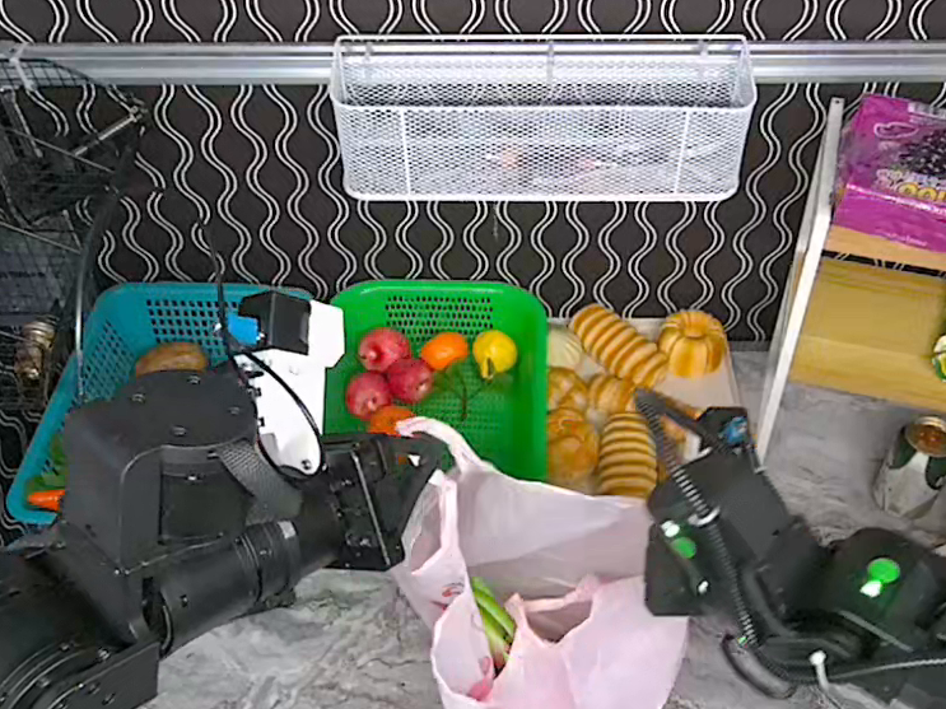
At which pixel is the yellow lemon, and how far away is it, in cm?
(493, 351), 115.9 cm
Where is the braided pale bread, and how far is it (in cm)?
(569, 393), 113.1 cm
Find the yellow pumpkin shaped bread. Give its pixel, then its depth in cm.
(693, 344), 117.9 cm
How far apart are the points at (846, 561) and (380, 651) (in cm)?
55.9
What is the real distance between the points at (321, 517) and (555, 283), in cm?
78.3
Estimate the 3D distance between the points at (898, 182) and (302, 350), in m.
0.587
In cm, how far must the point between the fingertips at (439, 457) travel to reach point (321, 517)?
11.4
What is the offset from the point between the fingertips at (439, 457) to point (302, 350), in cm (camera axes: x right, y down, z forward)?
-6.4, -5.6, -8.4
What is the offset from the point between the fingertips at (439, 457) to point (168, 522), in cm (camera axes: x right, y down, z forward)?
-9.6, 2.4, -18.5
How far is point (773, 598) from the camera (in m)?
0.537
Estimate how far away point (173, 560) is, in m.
0.400
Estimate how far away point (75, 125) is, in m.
1.028
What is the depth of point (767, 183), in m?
1.088
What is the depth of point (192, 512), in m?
0.384
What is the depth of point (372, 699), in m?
0.929
